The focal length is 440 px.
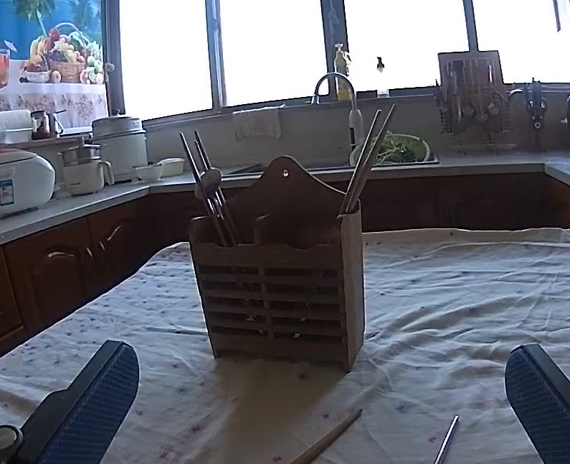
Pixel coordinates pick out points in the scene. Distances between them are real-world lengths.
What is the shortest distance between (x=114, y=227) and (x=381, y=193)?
932mm

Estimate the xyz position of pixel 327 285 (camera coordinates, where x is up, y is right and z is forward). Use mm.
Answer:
(-45, 35, 367)

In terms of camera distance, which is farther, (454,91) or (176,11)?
(176,11)

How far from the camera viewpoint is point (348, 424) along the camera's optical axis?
303mm

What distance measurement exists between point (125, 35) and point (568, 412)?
9.245 feet

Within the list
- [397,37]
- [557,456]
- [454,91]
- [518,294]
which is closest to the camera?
[557,456]

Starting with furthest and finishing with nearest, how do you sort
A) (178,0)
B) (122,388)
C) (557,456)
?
(178,0) > (122,388) > (557,456)

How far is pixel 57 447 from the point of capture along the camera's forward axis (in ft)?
0.23

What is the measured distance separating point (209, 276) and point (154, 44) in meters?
2.35

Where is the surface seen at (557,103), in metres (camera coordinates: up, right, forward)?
(0.514, 1.095, 1.487)

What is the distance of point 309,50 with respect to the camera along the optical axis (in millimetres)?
2106

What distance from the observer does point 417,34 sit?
190.4 cm

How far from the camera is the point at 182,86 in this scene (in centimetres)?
235.3

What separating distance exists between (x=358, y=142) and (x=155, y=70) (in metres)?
1.34

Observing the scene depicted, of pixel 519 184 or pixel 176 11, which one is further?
pixel 176 11

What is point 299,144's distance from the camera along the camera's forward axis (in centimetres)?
200.1

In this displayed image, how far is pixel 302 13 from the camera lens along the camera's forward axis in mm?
2069

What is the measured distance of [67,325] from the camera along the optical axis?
0.53m

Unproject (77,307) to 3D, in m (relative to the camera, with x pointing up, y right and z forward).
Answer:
(-0.245, -0.669, 1.294)

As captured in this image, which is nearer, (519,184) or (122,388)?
(122,388)

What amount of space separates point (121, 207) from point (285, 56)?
118.3 centimetres

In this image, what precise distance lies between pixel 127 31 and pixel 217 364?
2538mm

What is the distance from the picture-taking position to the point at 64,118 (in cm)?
206.1
